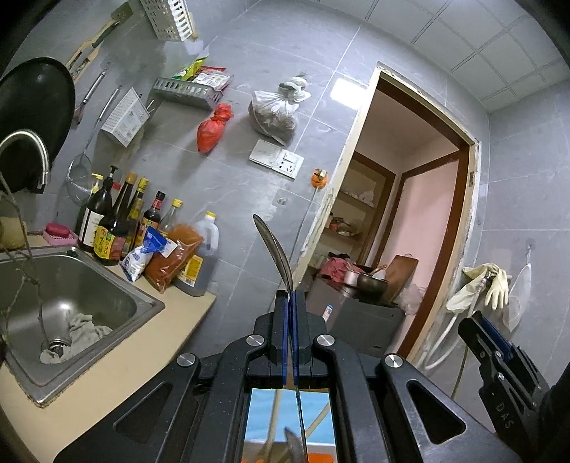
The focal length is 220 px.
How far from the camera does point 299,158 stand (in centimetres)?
73.0

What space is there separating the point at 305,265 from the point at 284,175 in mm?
311

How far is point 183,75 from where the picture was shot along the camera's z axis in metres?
0.580

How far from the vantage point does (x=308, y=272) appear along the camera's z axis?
200.9 centimetres

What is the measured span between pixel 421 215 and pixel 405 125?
81.6 centimetres

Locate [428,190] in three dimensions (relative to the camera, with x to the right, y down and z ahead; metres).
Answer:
(1.142, -0.340, 1.478)

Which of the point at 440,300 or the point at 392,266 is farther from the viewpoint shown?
the point at 392,266

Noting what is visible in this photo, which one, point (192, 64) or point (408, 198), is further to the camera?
point (408, 198)

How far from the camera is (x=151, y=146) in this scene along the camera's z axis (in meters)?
0.679

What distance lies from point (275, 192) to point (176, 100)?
0.534 m

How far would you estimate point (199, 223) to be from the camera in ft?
2.083

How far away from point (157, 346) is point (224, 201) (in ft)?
1.652

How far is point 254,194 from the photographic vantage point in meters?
0.719

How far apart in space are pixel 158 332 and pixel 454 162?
72.89 inches

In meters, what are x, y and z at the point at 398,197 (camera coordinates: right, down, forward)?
(1.098, -0.335, 1.931)

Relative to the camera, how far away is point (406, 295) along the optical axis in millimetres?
1161

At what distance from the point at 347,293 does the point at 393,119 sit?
58.95 inches

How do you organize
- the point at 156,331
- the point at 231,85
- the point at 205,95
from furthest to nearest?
the point at 231,85
the point at 205,95
the point at 156,331

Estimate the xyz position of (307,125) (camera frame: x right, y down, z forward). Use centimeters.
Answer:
(8.2, -38.6, 74.0)

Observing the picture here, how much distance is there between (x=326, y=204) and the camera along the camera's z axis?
757 mm

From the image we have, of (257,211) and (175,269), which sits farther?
(257,211)

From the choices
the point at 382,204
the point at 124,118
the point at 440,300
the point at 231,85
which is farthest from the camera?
the point at 382,204

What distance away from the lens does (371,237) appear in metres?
2.033
